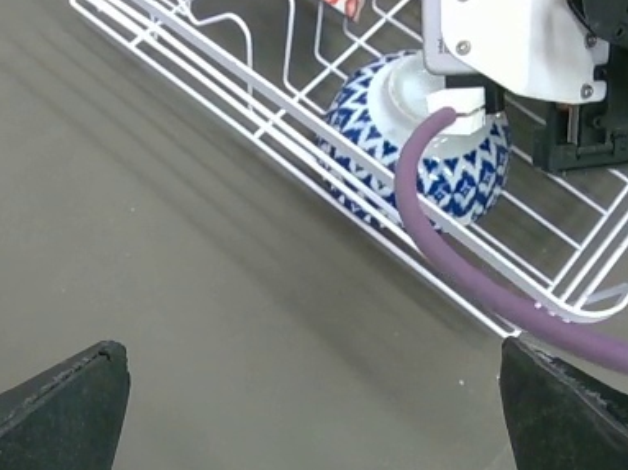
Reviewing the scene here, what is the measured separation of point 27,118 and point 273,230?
7.22 inches

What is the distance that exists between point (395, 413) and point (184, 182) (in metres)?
0.192

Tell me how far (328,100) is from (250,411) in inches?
8.32

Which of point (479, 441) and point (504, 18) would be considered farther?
point (479, 441)

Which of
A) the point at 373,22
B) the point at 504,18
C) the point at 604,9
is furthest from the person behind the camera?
the point at 373,22

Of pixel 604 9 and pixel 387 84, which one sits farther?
pixel 387 84

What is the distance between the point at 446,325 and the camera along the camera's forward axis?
0.372 metres

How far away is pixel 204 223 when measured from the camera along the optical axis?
396 mm

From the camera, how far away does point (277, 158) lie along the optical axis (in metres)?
0.413

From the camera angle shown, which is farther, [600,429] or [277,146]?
[277,146]

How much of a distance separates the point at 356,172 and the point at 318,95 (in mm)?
104

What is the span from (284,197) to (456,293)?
4.77 inches

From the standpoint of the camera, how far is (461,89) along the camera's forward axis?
0.870 ft

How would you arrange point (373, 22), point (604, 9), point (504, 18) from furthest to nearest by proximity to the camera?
point (373, 22), point (504, 18), point (604, 9)

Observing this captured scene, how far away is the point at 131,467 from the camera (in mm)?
334

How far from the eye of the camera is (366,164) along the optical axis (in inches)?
12.64

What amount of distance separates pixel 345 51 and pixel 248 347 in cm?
22.0

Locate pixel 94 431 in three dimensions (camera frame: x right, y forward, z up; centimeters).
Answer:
(-4.4, 12.5, -3.9)

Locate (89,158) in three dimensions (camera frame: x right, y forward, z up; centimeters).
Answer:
(-14.5, 41.4, 4.9)

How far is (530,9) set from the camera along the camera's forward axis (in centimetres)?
23.8

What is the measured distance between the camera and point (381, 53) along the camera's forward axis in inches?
17.82

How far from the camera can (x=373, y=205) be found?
0.355m

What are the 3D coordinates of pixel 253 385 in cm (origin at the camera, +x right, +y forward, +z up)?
(-3.4, 35.5, -8.5)
